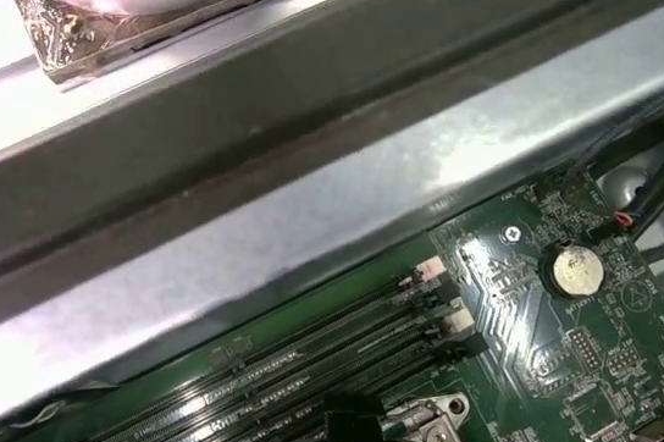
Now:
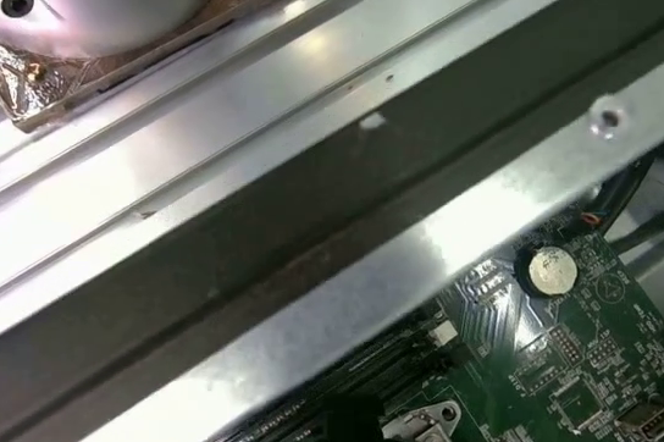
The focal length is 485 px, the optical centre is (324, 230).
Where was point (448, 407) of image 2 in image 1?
[456, 399]
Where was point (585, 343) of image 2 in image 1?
[605, 350]
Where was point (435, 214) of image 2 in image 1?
[511, 82]
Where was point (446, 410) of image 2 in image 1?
[453, 403]
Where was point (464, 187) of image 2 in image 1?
[546, 58]
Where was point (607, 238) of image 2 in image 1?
[637, 246]
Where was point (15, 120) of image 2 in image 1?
[47, 69]
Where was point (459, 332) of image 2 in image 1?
[476, 322]
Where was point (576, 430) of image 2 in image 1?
[588, 439]
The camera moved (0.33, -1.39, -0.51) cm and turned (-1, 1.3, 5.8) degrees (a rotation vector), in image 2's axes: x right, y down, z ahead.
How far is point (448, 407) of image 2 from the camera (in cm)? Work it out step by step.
Match in image 1: (456, 399)
Lens distortion: small
Corrected for the turn = (456, 399) rotated by (1, -1.3, -5.8) degrees = (459, 375)
Shift in y = 375 - 407 = -32 px
Pixels from centre = 375 - 230 = 145 px
Depth = (focal length * move down - pixels from centre * move ahead) / shift = (485 * (-1.39) - 145 * (-0.51)) / (-32) = (-674.15 - (-73.95)) / (-32) = -600.2 / (-32) = 18.8 cm
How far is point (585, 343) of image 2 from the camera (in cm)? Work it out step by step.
Match in image 1: (605, 350)
Lens distortion: small
Corrected for the turn = (605, 350) rotated by (1, -1.3, -5.8) degrees = (600, 312)
Shift in y = 312 - 343 = -31 px
Pixels from centre = 312 - 230 = 82 px
Depth = (focal length * move down - pixels from centre * move ahead) / shift = (485 * (-1.39) - 82 * (-0.51)) / (-31) = (-674.15 - (-41.82)) / (-31) = -632.33 / (-31) = 20.4 cm
